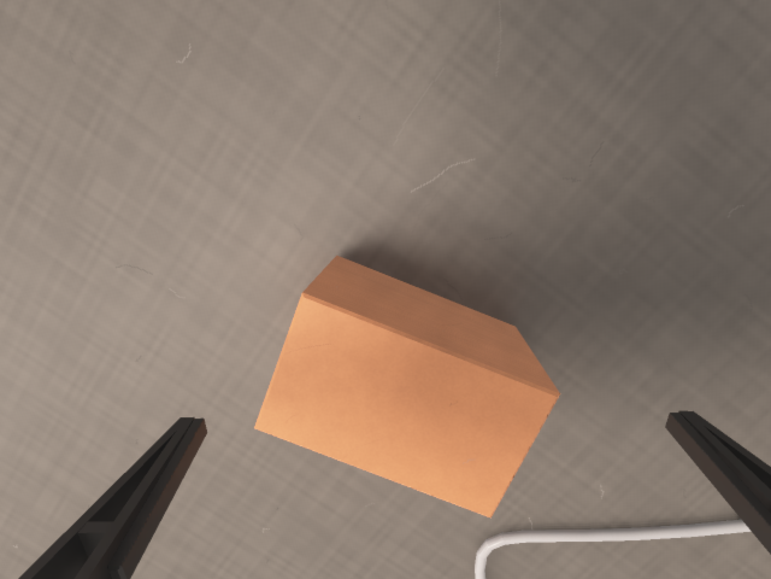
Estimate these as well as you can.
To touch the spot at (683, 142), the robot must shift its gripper 8.8 centimeters right, 5.5 centimeters up and 7.4 centimeters forward.
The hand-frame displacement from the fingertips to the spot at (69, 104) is 12.5 centimeters left, 6.7 centimeters up and 8.8 centimeters forward.
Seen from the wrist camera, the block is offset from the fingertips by 0.6 centimeters left.
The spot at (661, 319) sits 11.1 centimeters from the gripper's fingertips.
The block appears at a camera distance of 11.8 centimeters.
